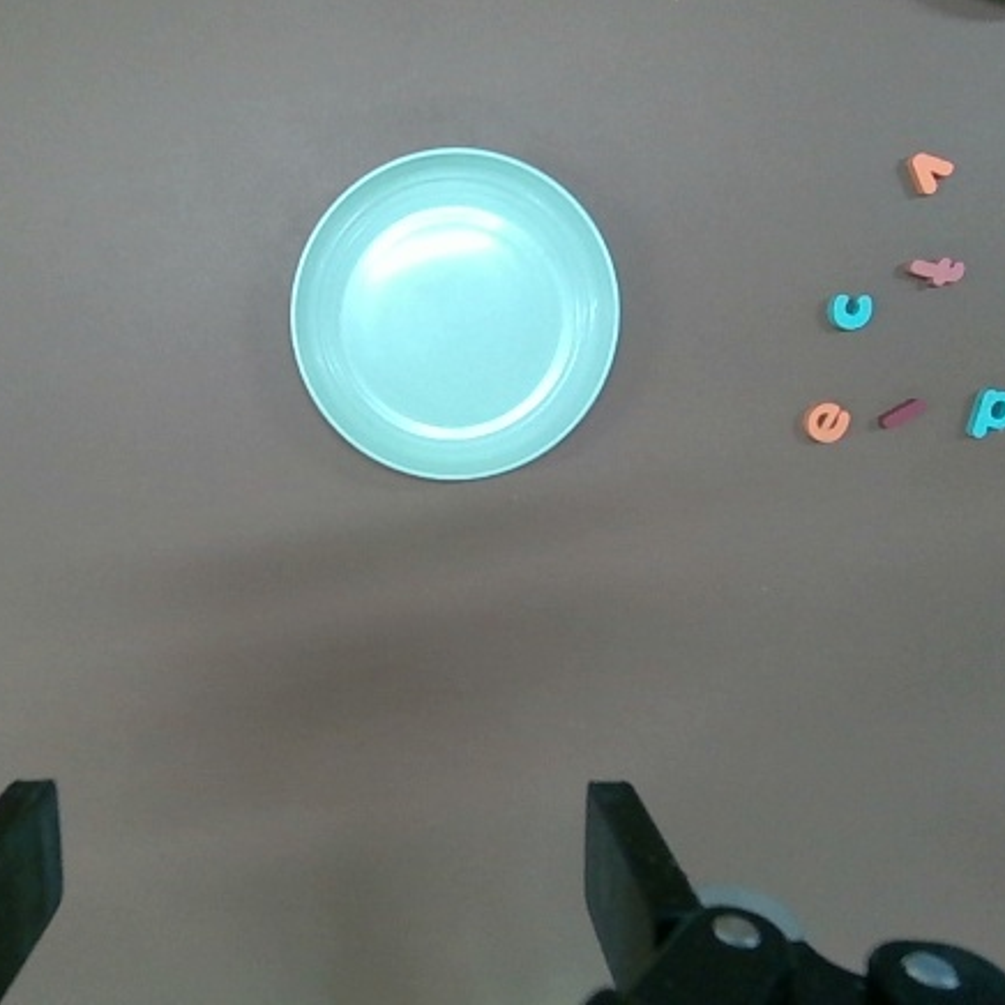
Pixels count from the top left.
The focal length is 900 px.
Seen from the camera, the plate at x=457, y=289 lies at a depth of 55.3cm.
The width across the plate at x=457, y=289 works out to 19.7cm.
